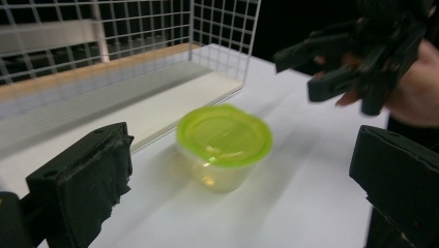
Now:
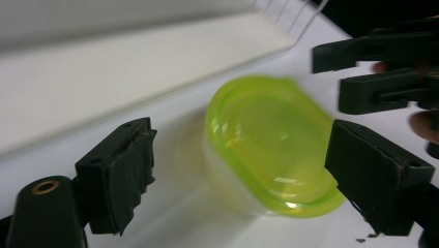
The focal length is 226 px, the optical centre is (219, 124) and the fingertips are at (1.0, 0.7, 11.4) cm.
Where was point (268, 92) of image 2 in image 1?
[213, 114]
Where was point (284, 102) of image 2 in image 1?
[224, 117]
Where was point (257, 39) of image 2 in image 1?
[212, 88]
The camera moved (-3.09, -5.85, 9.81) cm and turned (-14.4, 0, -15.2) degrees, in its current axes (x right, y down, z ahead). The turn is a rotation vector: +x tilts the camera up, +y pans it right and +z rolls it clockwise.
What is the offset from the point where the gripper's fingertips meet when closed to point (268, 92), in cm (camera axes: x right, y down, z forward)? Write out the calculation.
In image 1: (213, 114)
Lens distortion: small
With the camera's turn undone = (213, 114) rotated by (14.4, 0, 15.2) degrees = (223, 55)
Shift in x = 223 - 268 = -45 px
Pixels from centre = 223 - 219 = 4 px
Depth = (focal length × move right - pixels from centre × move ahead) / shift = (226 × (-3.09) - 4 × 9.81) / (-45) = (-698.34 - 39.24) / (-45) = -737.58 / (-45) = 16.4 cm
Right of the camera = (x - centre x) × depth / focal length = (268 - 219) × 16.4 / 226 = 3.6 cm
Down from the camera = (y - centre y) × depth / focal length = (92 - 124) × 16.4 / 226 = -2.3 cm
Offset = (right, down, depth) - fingertips = (3.6, -2.3, 16.4) - (1.0, 0.7, 11.4) = (2.6, -3.0, 5.0) cm
Between the fingers? no
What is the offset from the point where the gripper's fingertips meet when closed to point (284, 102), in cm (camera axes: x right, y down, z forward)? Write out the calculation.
In image 1: (224, 117)
Lens distortion: small
With the camera's turn undone = (224, 117) rotated by (14.4, 0, 15.2) degrees = (234, 61)
Shift in x = 234 - 284 = -50 px
Pixels from centre = 234 - 219 = 15 px
Depth = (focal length × move right - pixels from centre × move ahead) / shift = (226 × (-3.09) - 15 × 9.81) / (-50) = (-698.34 - 147.15) / (-50) = -845.49 / (-50) = 16.9 cm
Right of the camera = (x - centre x) × depth / focal length = (284 - 219) × 16.9 / 226 = 4.9 cm
Down from the camera = (y - centre y) × depth / focal length = (102 - 124) × 16.9 / 226 = -1.6 cm
Offset = (right, down, depth) - fingertips = (4.9, -1.6, 16.9) - (1.0, 0.7, 11.4) = (3.9, -2.3, 5.5) cm
Between the fingers? no
